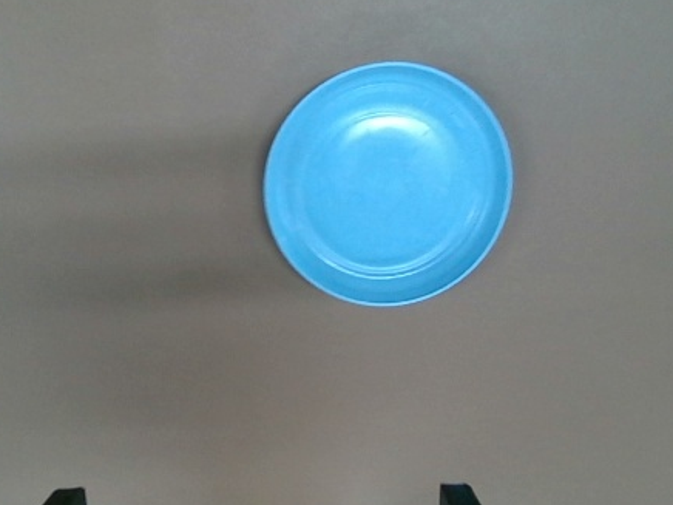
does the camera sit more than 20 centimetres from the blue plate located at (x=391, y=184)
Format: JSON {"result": true}
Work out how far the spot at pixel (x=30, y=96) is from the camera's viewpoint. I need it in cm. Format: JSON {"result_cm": 47.2}
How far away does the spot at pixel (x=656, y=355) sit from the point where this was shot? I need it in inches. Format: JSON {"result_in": 22.0}
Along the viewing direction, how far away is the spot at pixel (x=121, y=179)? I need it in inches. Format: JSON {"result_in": 19.5}
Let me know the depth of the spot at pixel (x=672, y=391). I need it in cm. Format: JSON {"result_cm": 57.0}
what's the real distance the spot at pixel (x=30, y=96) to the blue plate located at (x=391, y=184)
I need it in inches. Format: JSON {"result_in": 11.9}
